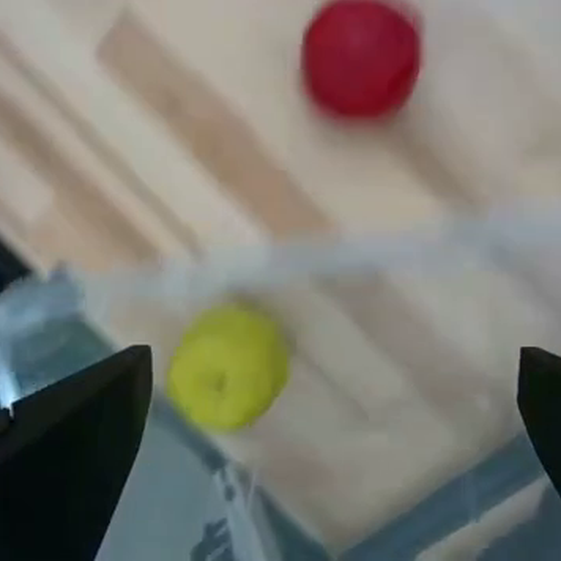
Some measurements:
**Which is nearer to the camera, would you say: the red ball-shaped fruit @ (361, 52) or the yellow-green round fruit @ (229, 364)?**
The red ball-shaped fruit

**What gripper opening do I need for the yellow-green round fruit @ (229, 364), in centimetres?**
7.6 cm

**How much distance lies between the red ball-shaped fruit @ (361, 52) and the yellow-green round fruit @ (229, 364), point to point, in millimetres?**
173 mm

